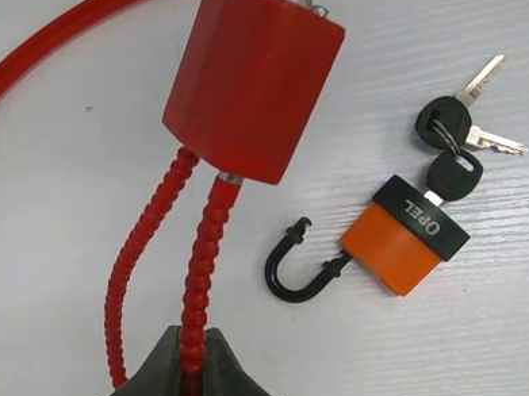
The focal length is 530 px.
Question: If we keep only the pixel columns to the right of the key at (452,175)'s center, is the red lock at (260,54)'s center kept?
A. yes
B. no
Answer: B.

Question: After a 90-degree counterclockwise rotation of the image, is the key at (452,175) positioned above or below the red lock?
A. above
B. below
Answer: A.

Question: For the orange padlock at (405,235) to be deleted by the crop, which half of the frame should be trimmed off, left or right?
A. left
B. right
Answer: B.

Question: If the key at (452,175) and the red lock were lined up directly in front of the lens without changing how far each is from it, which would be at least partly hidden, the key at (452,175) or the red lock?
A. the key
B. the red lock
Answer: A.

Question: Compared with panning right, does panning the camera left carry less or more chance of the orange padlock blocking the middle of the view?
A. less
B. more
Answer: A.

